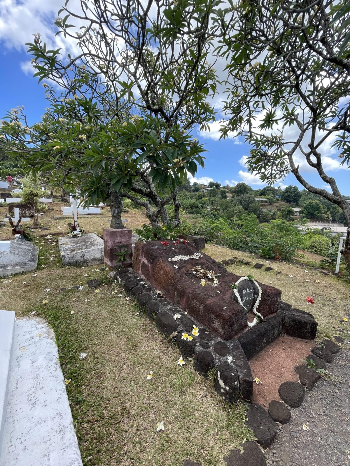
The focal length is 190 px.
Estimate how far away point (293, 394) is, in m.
1.622
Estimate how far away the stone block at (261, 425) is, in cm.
136.4
